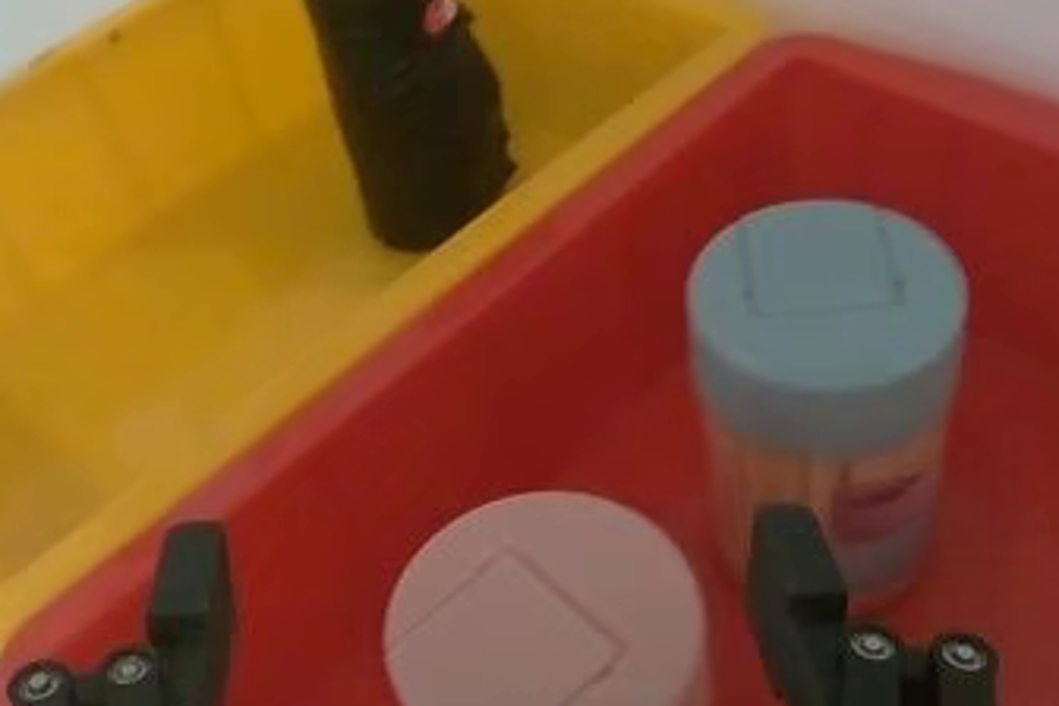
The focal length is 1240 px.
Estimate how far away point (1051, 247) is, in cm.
27.5
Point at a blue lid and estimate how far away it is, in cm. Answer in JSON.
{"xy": [824, 354], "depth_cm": 22.6}
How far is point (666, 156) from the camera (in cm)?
30.2
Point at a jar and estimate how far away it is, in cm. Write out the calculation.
Position in the image: (543, 644)
Edge pixels: (386, 646), (707, 646)
Apparent size = 707 - 386 = 321 px
Actual size ≈ 5.0 cm
Distance from the camera = focal length * actual size / apparent size = 1240 * 5.0 / 321 = 19.3 cm
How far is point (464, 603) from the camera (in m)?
0.202
